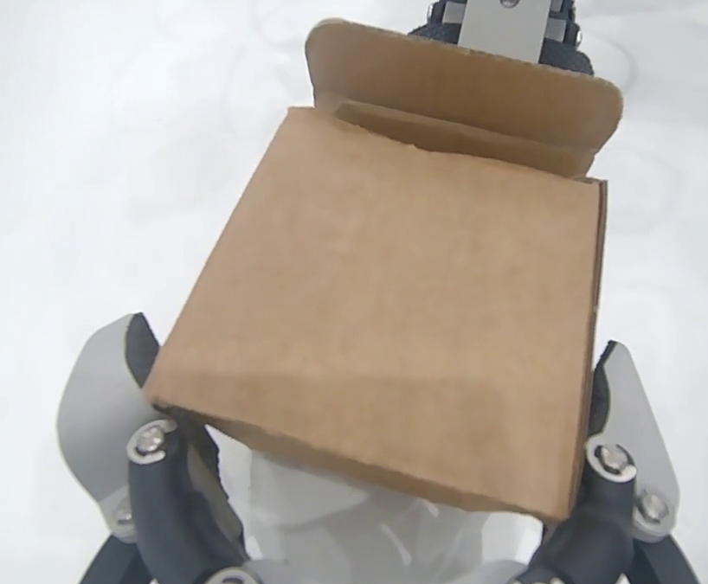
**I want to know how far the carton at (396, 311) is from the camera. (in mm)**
81 millimeters

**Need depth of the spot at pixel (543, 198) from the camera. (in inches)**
3.7 inches

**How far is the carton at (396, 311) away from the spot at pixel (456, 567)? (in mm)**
99 millimeters

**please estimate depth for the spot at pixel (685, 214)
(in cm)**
19.3 centimeters

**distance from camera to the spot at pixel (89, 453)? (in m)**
0.081 meters

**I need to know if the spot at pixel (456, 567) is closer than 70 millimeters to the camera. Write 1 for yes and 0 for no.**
0

